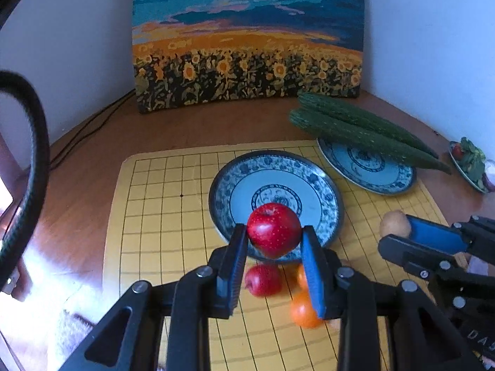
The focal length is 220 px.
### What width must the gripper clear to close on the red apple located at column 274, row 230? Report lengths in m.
0.029 m

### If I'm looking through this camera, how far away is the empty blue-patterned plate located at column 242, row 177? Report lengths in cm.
25.4 cm

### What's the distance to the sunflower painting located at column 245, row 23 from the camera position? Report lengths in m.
0.316 m

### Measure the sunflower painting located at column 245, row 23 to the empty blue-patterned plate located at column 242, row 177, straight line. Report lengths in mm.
284 mm

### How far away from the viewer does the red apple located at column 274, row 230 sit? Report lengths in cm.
10.5 cm

